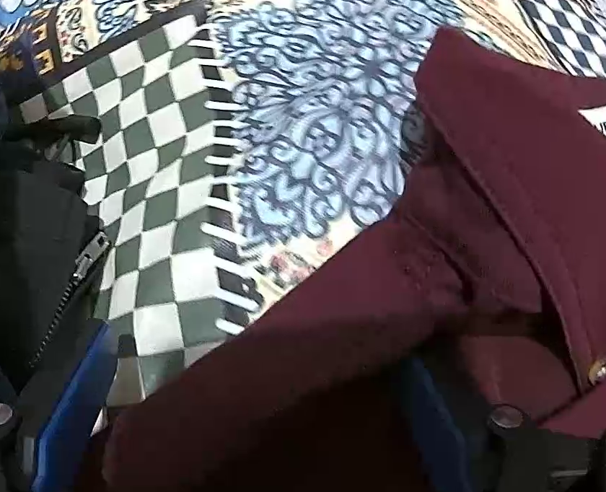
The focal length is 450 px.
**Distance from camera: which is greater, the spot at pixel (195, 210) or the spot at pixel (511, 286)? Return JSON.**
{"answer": "spot at pixel (195, 210)"}

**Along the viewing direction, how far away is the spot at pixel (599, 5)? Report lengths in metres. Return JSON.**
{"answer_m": 0.314}

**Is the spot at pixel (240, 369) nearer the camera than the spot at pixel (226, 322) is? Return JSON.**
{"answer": true}

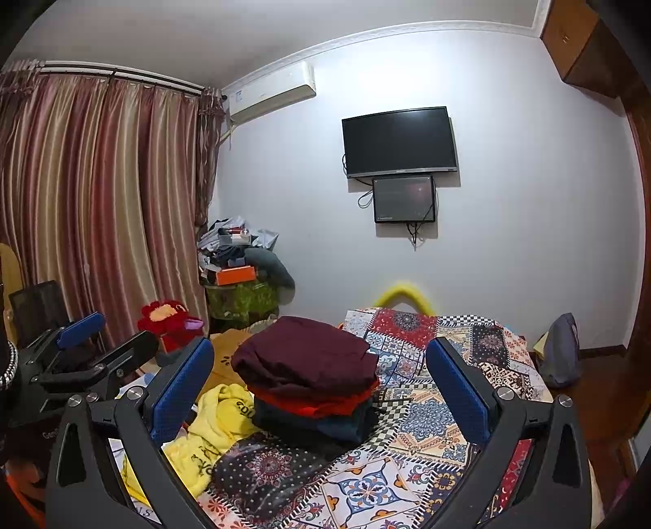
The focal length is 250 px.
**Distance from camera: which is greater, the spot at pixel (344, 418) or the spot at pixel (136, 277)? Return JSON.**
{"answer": "spot at pixel (136, 277)"}

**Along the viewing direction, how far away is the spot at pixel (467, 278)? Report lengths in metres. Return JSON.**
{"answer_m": 1.408}

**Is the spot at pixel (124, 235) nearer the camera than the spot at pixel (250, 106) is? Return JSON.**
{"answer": true}

